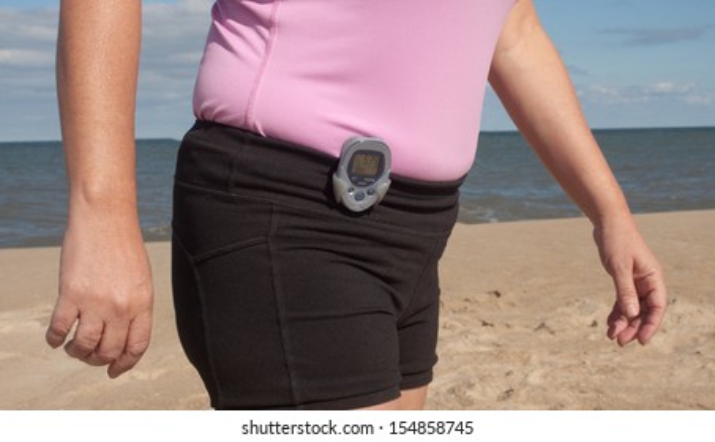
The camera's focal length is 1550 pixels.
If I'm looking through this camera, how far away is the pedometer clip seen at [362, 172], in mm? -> Approximately 1542 mm
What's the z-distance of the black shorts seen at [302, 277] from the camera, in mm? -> Approximately 1536 mm
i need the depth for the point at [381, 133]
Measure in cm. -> Approximately 158.4 cm
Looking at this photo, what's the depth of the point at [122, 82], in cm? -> Approximately 149.7 cm
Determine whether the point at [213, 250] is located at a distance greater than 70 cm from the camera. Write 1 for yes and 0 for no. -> 1
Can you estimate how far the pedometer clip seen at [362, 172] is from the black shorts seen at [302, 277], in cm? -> Approximately 11.9 cm
